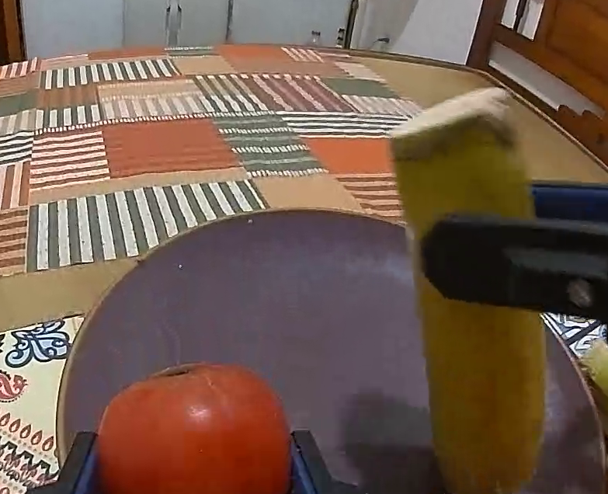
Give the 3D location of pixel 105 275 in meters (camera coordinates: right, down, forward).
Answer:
(-0.197, 0.026, 0.450)

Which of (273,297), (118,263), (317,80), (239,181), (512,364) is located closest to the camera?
(512,364)

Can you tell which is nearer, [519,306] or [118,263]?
[519,306]

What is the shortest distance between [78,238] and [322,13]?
6.279 feet

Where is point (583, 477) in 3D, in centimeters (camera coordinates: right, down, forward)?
(10.6, 7.4, 13.6)

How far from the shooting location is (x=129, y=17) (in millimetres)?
1405

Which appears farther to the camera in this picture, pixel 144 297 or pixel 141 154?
pixel 141 154

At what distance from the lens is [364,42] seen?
2.074 m

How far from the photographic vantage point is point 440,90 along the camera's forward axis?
3.944 feet

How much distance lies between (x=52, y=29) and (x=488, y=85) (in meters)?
1.591

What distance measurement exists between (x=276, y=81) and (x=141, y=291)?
2.908ft

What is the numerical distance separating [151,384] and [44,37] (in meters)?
1.971

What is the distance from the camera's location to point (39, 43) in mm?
1583

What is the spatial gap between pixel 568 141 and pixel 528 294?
1.378 meters

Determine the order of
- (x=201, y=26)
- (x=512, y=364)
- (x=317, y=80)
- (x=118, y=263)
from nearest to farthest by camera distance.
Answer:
1. (x=512, y=364)
2. (x=118, y=263)
3. (x=317, y=80)
4. (x=201, y=26)

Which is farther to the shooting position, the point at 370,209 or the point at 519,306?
the point at 370,209

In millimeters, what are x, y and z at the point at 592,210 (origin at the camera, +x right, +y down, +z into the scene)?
(78, -13, 111)

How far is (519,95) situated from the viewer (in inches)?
55.58

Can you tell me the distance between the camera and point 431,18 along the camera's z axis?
1.745 metres

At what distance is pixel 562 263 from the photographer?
80 millimetres

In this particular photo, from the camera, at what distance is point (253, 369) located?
0.532ft

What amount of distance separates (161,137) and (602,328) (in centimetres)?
63.3

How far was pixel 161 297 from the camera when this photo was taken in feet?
0.545
